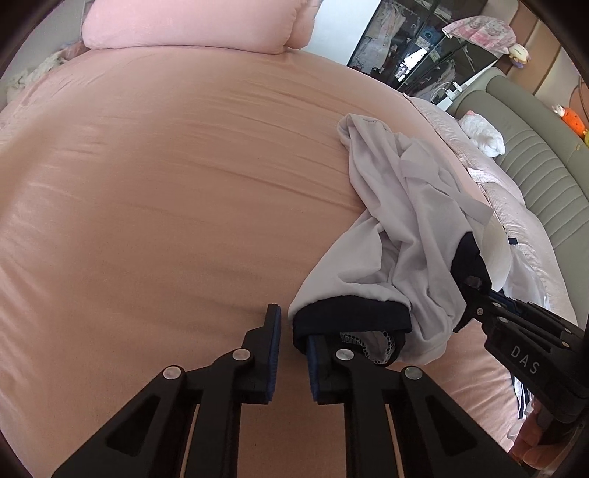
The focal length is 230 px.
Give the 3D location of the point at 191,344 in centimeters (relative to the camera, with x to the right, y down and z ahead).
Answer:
(-4.9, 4.8, 9.7)

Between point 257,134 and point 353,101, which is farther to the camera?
point 353,101

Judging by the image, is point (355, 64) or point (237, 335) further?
point (355, 64)

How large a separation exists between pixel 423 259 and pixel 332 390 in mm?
100

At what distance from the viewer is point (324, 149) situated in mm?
228

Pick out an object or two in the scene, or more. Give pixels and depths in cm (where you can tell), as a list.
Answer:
- headboard (545,173)
- bedsheet (155,206): 13.0 cm

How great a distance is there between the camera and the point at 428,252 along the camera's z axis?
0.388 ft

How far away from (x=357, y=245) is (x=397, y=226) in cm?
3.2

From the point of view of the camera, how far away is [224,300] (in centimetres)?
11.5

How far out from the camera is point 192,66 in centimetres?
29.6

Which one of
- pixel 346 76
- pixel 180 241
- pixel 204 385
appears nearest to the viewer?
pixel 204 385

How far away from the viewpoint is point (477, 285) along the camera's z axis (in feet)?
0.338

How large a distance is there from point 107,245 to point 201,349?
8.5cm

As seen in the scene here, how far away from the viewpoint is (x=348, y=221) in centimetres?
17.7

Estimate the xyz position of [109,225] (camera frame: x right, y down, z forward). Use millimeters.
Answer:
(-117, -15, 112)

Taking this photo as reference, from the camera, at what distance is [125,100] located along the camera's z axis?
188mm

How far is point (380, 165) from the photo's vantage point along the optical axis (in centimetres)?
18.2

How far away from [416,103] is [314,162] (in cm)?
92.0
